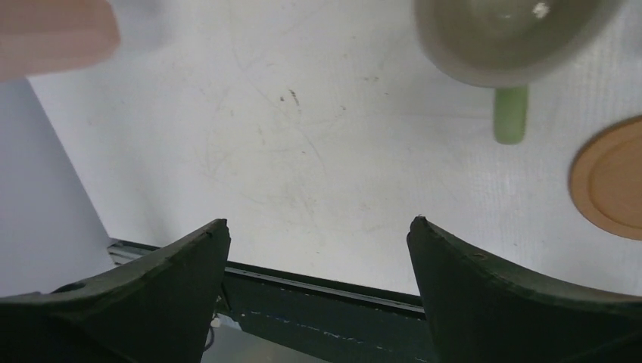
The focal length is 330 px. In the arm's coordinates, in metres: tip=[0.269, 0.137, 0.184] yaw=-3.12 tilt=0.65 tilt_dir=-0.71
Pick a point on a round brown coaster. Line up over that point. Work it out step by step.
Round brown coaster: pixel (607, 165)
Going straight down, the gripper lands at: (418, 126)
Offset right in the image ≈ 0.134 m
Offset up in the image ≈ -0.007 m
Image right, in the arm's axes = (cos(yaw), sin(yaw)) = (cos(-3.12), sin(-3.12)) = (-1.000, -0.022)
Image up, in the arm's axes = (-sin(yaw), cos(yaw)) = (0.022, -1.000)
Move = offset right × image right + offset up × image up = 0.134 × (-1.000, -0.022) + (-0.007) × (0.022, -1.000) = (-0.134, 0.004) m
New position = tip + move = (0.269, 0.137) + (-0.134, 0.004) = (0.135, 0.141) m
Length of the move = √((-0.134)² + 0.004²) = 0.134 m
Lined up to begin with (within 0.02 m)? 0.134 ≥ 0.02, so no
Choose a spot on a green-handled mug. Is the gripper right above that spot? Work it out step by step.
Green-handled mug: pixel (496, 41)
Going straight down, the gripper lands at: (418, 126)
Offset right in the image ≈ 0.049 m
Offset up in the image ≈ 0.070 m
Image right, in the arm's axes = (cos(yaw), sin(yaw)) = (cos(-3.12), sin(-3.12)) = (-1.000, -0.022)
Image up, in the arm's axes = (-sin(yaw), cos(yaw)) = (0.022, -1.000)
Move = offset right × image right + offset up × image up = 0.049 × (-1.000, -0.022) + 0.070 × (0.022, -1.000) = (-0.047, -0.071) m
New position = tip + move = (0.269, 0.137) + (-0.047, -0.071) = (0.222, 0.066) m
Length of the move = √((-0.047)² + (-0.071)²) = 0.085 m
Lined up (within 0.02 m)? 0.085 ≥ 0.02, so no
